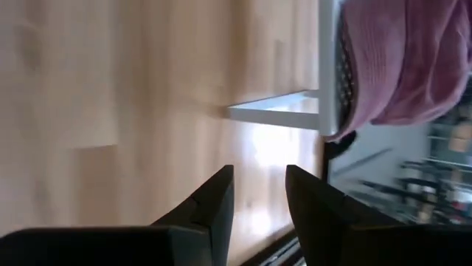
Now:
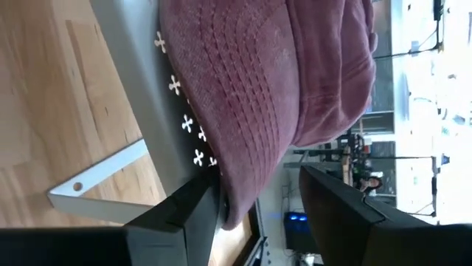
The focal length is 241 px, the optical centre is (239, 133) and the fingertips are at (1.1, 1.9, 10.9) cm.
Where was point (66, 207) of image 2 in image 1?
[241, 116]
